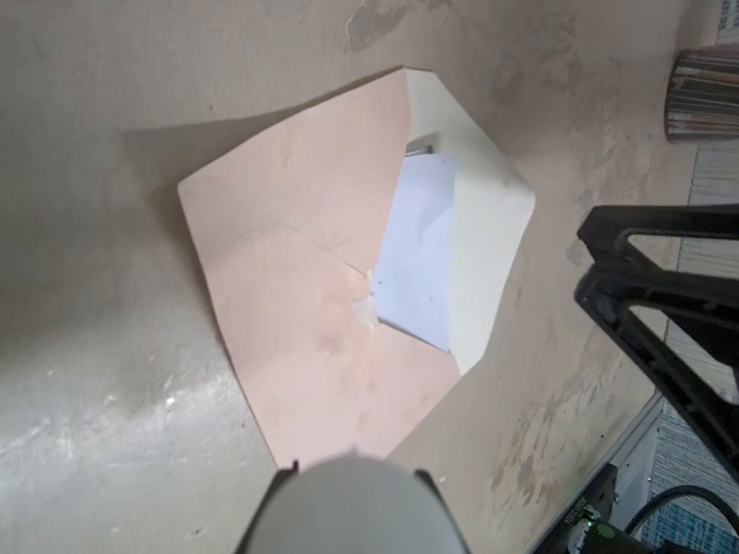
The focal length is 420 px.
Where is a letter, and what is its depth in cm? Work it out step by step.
Position in the image: (414, 253)
Endpoints: (409, 334), (416, 153)
Apparent size = √((416 - 409)² + (334 - 153)²) = 181 px
Physical size ≈ 8.1 cm
Distance from the camera = focal length × physical size / apparent size = 420 × 8.1 / 181 = 18.8 cm
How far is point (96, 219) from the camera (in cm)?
11.6
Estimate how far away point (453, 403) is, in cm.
25.0
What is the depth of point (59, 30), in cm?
10.4
